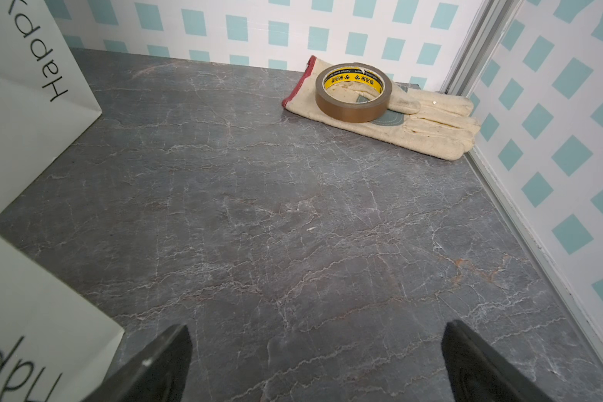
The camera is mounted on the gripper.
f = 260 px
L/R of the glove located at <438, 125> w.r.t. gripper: Right
